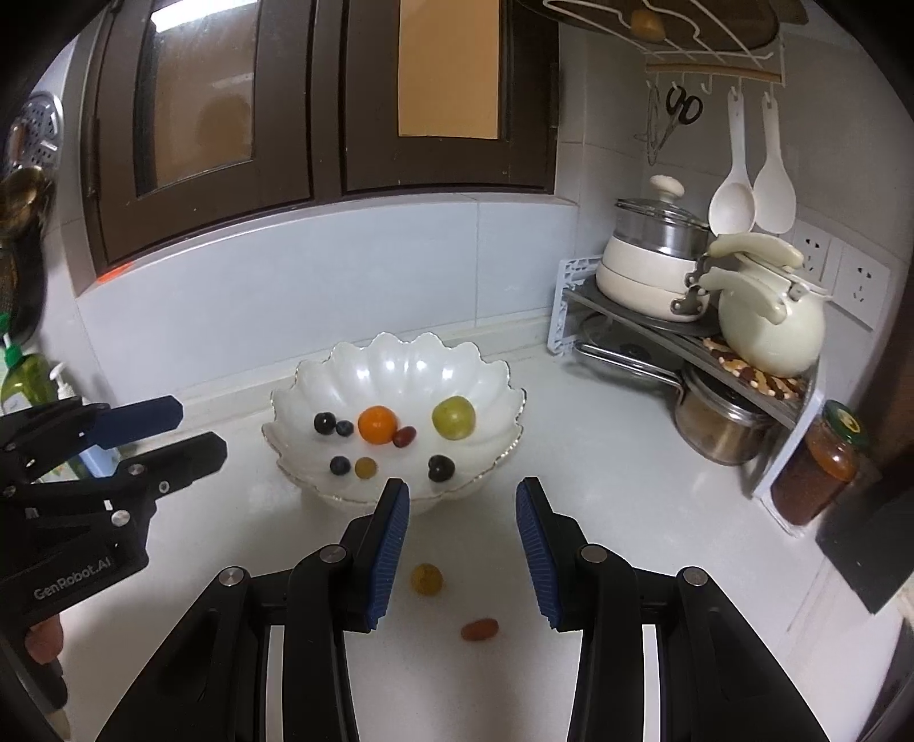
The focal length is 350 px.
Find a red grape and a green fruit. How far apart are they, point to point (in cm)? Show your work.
Red grape: pixel (404, 437), depth ≈ 38.9 cm
Green fruit: pixel (453, 418), depth ≈ 38.1 cm
Difference across the image ≈ 5.9 cm
Depth difference = 38.9 - 38.1 = 0.8 cm
Distance = √(difference across the image² + depth difference²) = √(5.9² + 0.8²) = 6.0 cm
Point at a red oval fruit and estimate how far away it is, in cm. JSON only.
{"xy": [480, 629], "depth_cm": 22.5}
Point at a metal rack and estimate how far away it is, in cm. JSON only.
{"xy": [674, 337], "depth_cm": 37.8}
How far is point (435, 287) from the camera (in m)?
0.486
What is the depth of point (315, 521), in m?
0.314
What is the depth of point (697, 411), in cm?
37.7
